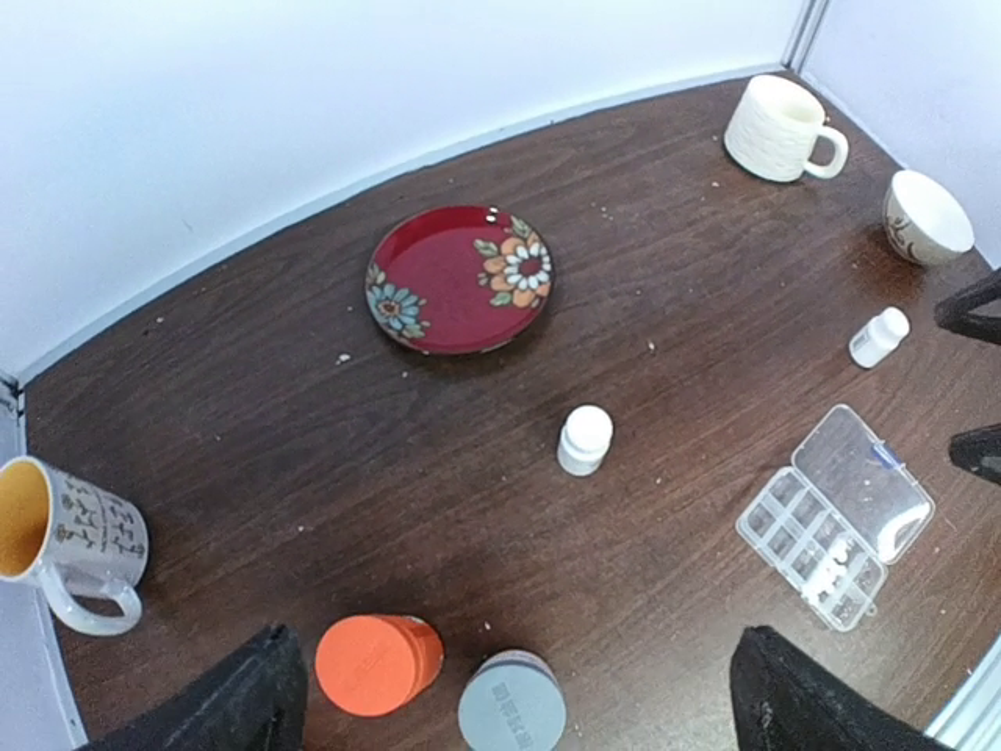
Is the mug at (776,125) sitting left or right of the small white bottle at (585,437) in the photo?
a. right
b. left
=> a. right
How should the small white bottle at (585,437) be displaced, using the camera's left/right, up/down and forward/back directions, so that it sits where the red flowered plate at (460,277) is?
a. right: 4 inches / down: 5 inches / forward: 4 inches
b. left: 4 inches / up: 5 inches / forward: 4 inches
c. right: 4 inches / up: 5 inches / forward: 4 inches
d. left: 4 inches / down: 5 inches / forward: 4 inches
=> b. left: 4 inches / up: 5 inches / forward: 4 inches
Can you tell me if the orange bottle at (377,661) is right or left of the mug at (776,125) in this shot?
a. right
b. left
=> b. left
Along the camera's depth axis, is the orange bottle at (377,661) farther or closer than the mug at (776,125)?
a. farther
b. closer
=> b. closer
